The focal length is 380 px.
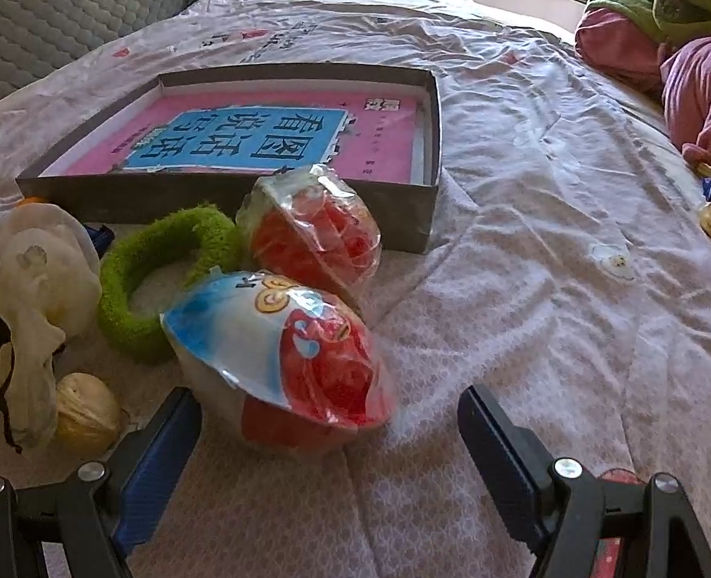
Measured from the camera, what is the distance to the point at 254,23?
59.3cm

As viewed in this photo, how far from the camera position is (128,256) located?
0.493 ft

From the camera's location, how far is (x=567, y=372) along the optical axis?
0.466 ft

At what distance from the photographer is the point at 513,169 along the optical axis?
24.8 centimetres

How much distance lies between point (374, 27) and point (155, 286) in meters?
0.630

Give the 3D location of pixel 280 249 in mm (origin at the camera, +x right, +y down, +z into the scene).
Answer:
(-26, -14, 129)

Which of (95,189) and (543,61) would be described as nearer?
(95,189)

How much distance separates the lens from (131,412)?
12.4cm

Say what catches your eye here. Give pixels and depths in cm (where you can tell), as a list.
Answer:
- green fuzzy ring (150, 276)
- bedsheet (554, 202): 22.7 cm
- plastic-wrapped red-and-blue package (287, 357): 9.1 cm
- pale round ball (88, 413): 10.5 cm

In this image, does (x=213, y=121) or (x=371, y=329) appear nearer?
(x=371, y=329)

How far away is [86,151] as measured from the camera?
26.7 centimetres

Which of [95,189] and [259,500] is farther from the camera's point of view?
[95,189]

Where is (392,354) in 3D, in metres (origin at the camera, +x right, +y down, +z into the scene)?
(0.014, 0.025, 0.146)

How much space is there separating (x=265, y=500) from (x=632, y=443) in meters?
0.147

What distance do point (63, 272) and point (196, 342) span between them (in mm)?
66

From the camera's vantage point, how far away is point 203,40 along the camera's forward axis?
515mm

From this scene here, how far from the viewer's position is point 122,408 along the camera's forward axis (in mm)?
125

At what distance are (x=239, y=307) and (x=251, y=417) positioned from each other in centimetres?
2.8
